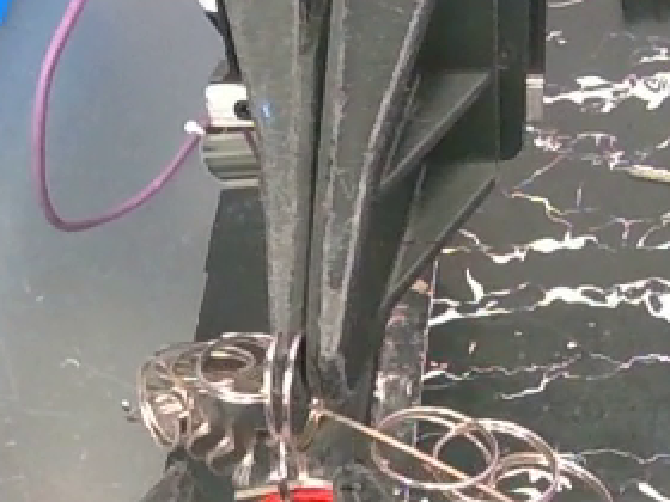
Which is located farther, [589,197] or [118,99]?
[118,99]

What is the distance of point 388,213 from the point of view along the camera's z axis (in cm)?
17.2

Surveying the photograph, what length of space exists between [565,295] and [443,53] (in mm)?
368

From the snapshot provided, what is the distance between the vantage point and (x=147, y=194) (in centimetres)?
67.5

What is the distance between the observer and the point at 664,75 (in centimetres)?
58.5

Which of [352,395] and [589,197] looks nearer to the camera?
[352,395]

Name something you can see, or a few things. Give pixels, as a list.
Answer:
- held ring (283, 390)

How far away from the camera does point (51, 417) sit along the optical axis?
1.982 feet

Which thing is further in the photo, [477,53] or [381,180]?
[477,53]

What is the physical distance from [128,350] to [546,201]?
11.03 inches

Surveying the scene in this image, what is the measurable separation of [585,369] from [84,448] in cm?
30.9

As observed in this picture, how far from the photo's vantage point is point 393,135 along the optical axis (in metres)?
0.168

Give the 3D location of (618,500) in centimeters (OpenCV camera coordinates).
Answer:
(14.1, 12.5, 46.5)

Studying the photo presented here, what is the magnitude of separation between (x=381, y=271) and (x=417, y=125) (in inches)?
1.18

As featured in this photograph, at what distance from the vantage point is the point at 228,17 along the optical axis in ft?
0.570

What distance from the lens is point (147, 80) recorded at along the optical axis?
737 millimetres

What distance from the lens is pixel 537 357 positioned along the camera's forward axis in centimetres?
51.8

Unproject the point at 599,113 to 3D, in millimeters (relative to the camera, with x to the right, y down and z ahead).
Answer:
(158, -81, 586)
